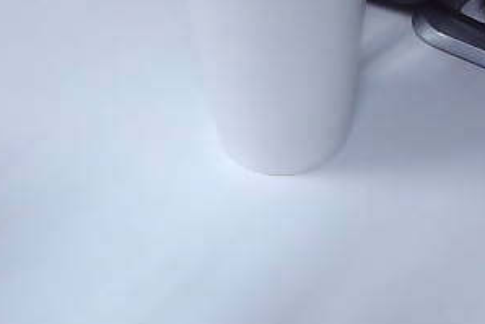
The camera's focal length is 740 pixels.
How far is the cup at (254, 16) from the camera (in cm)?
31.6
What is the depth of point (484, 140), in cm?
37.7
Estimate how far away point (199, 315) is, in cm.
31.9
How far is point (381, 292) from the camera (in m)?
0.321
